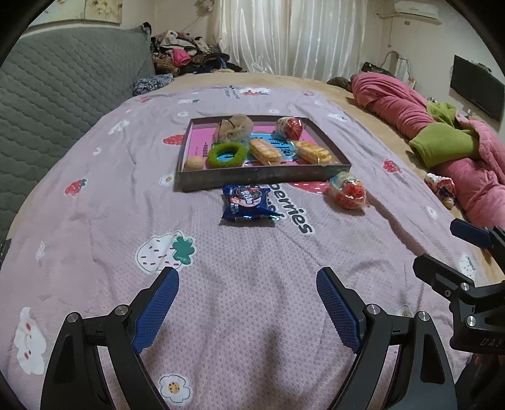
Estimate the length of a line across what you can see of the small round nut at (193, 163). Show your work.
Physical size ≈ 3.4 cm
Edge pixels: (184, 163), (205, 163)
Size in the image = 205 - 184 = 21 px
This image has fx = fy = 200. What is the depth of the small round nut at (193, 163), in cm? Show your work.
Depth = focal length * physical size / size in the image = 200 * 3.4 / 21 = 32.4 cm
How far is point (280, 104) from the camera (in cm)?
58.2
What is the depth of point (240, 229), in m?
0.241
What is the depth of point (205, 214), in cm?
25.8
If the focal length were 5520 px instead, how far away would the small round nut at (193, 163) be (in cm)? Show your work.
Depth = focal length * physical size / size in the image = 5520 * 3.4 / 21 = 893.7 cm
